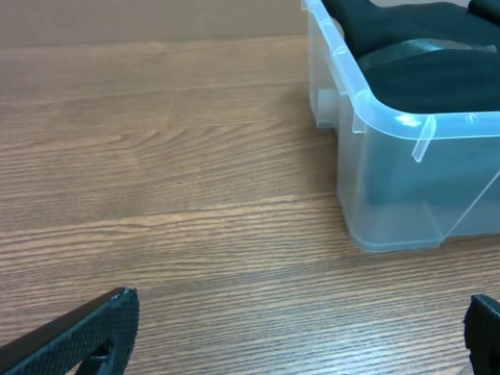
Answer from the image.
Side of the container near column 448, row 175 with respect to the end effector: left or right?
Right.
How far does the hand need to go straight ahead to be even with the container (millimetres)? No need to be exact.
112 millimeters.
